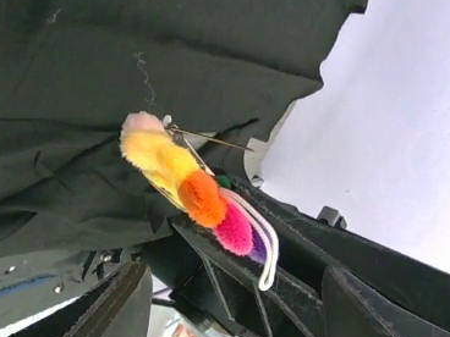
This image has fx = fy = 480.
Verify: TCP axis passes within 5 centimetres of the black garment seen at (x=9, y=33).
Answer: no
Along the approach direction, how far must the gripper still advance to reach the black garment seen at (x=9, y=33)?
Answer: The black garment seen at (x=9, y=33) is 5.6 inches ahead.
